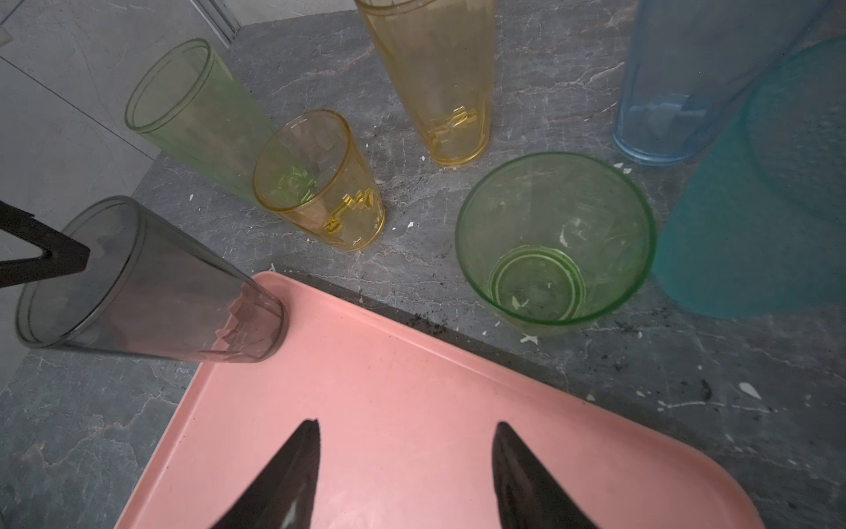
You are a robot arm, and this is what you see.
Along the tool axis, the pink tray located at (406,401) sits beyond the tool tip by 3.5 inches.
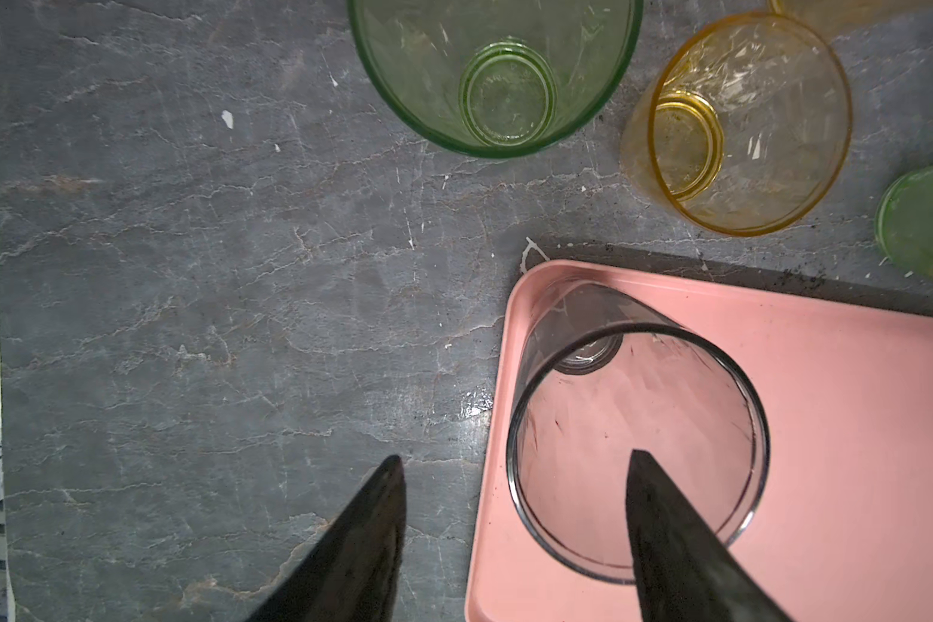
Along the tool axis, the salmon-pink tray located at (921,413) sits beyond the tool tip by 5.3 inches.
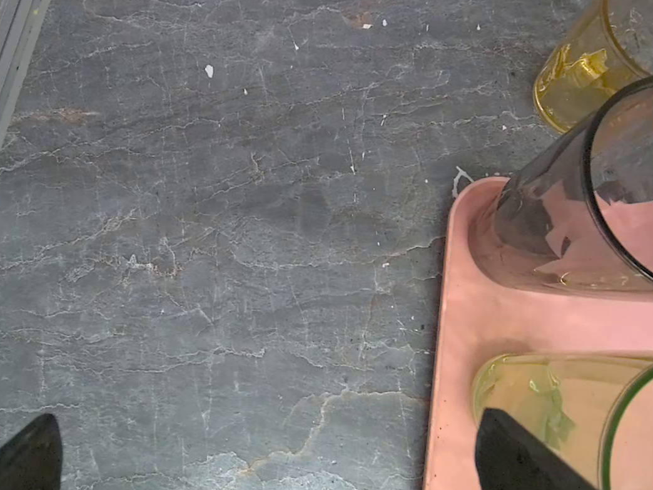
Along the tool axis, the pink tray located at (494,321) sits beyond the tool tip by 6.0 inches.
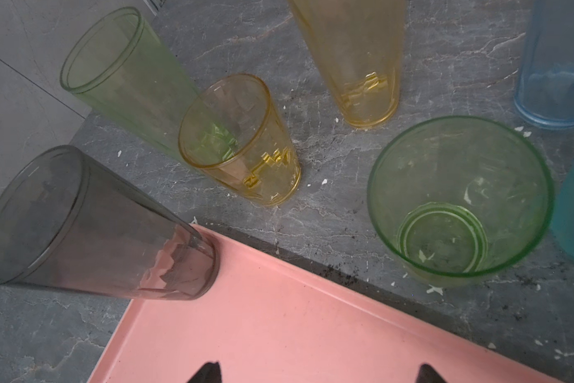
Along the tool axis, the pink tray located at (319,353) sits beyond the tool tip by 3.4 inches.
